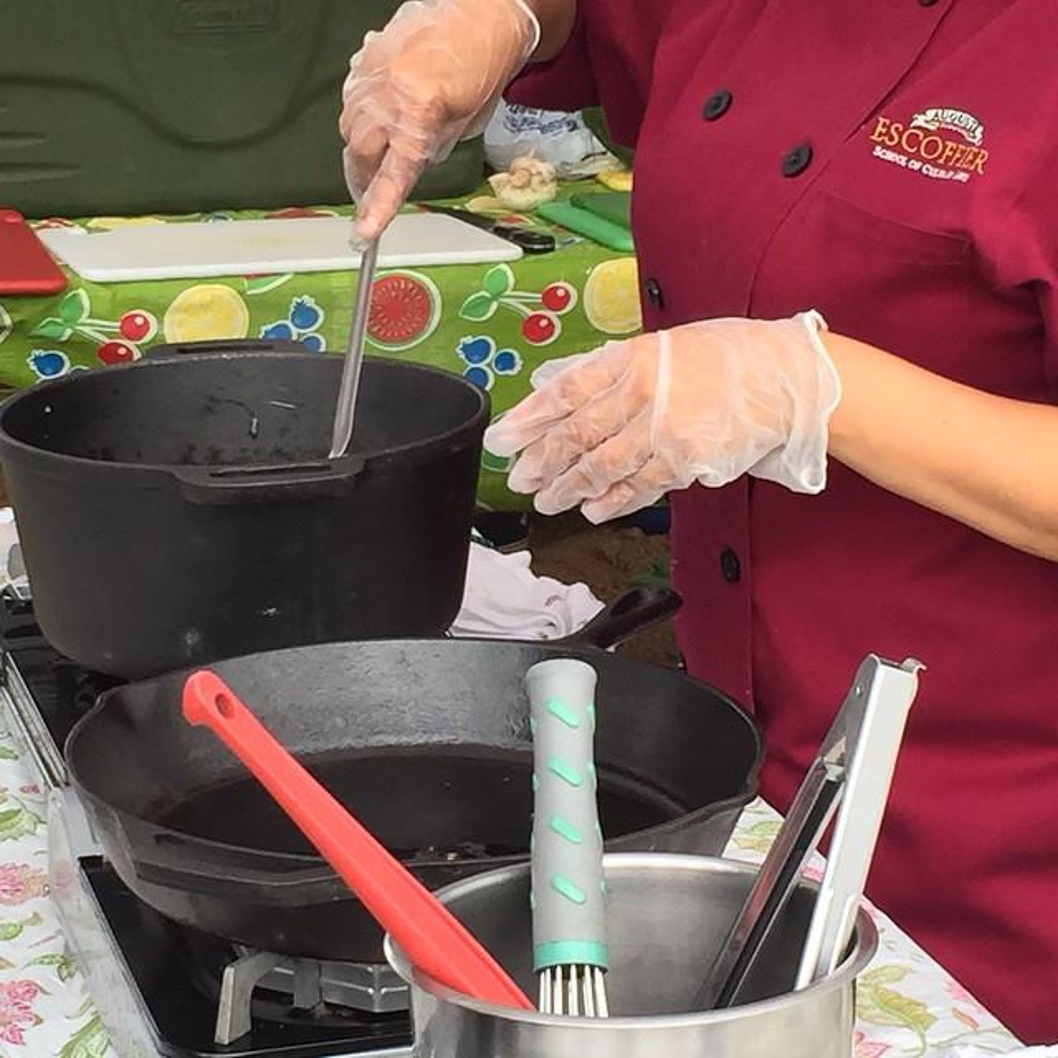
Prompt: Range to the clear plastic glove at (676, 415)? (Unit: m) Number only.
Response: 1.35

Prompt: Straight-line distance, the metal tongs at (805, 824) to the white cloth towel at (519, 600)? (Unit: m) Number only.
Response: 0.71

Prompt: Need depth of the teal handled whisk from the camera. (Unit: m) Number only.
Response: 1.01

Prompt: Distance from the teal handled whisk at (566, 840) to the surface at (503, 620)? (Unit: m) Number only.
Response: 0.68

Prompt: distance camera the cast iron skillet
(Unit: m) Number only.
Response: 1.32

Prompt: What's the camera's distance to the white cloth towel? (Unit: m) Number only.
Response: 1.71

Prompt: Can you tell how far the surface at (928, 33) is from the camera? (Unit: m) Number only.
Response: 1.48

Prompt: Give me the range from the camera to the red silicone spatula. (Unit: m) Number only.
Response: 0.98

